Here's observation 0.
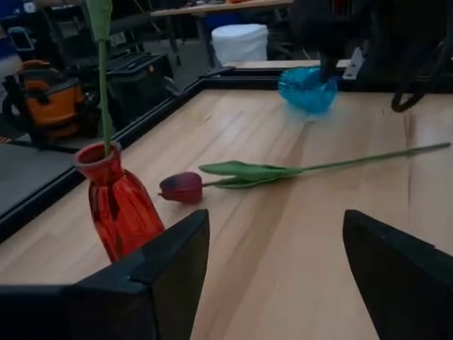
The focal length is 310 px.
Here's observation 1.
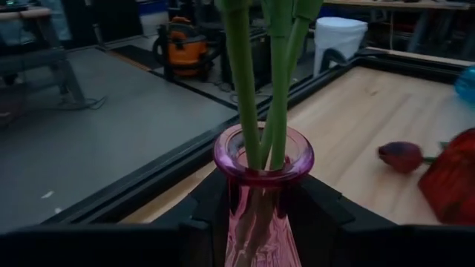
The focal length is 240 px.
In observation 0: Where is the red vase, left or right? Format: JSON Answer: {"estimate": "left"}
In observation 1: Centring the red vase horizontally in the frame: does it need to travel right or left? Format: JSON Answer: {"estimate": "left"}
